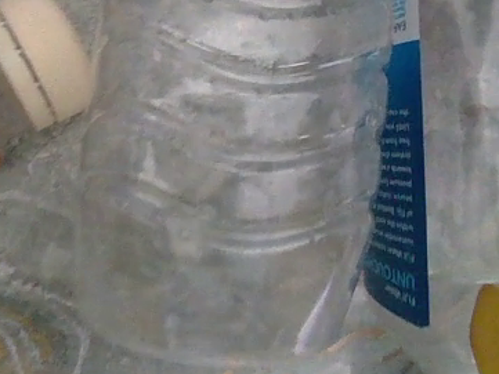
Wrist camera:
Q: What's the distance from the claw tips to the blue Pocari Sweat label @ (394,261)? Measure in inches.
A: 2.0
